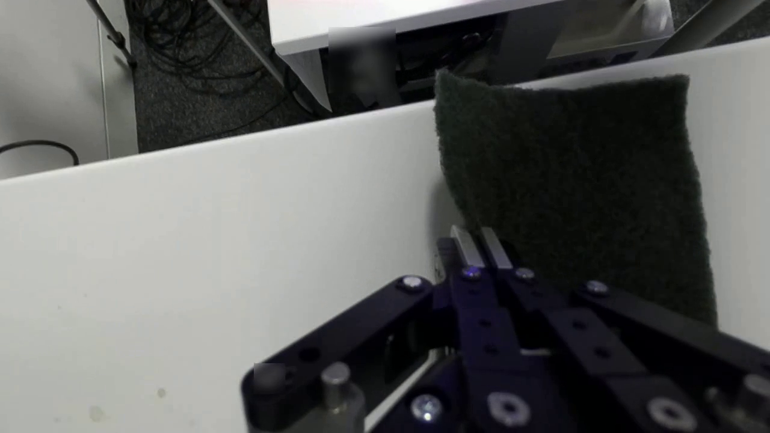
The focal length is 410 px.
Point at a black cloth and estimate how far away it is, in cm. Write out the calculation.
Pixel: (577, 175)
Edges: (452, 196), (701, 200)
Size in the image = √((701 − 452)² + (200 − 196)²) = 249 px
True size ≈ 10.5 cm
Distance from the camera = focal length × true size / size in the image = 410 × 10.5 / 249 = 17.3 cm
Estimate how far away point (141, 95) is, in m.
1.282
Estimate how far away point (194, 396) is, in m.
0.213
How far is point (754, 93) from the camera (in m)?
0.177
